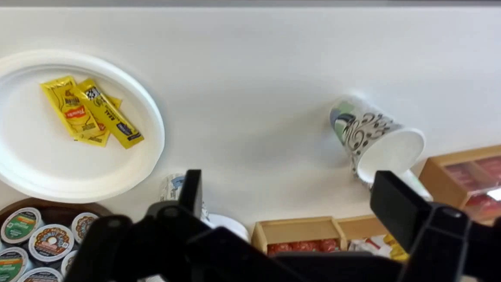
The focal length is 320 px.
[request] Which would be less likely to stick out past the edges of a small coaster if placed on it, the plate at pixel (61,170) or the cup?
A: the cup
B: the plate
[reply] A: the cup
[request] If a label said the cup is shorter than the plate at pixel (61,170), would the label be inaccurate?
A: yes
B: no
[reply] B: no
